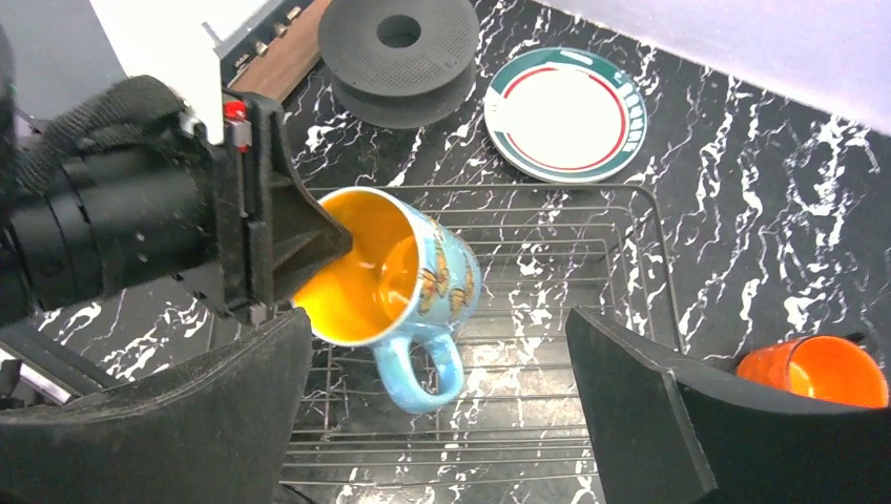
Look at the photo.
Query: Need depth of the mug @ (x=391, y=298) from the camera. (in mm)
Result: approx. 299 millimetres
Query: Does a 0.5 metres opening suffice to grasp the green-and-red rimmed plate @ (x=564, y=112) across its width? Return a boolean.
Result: true
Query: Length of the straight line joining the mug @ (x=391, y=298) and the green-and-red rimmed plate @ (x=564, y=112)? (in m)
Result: approx. 0.397 metres
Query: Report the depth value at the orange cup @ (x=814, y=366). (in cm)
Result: approx. 45.0 centimetres
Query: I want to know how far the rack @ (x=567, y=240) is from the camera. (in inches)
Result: approx. 21.0 inches
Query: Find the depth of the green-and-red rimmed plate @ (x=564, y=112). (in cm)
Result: approx. 57.9 centimetres
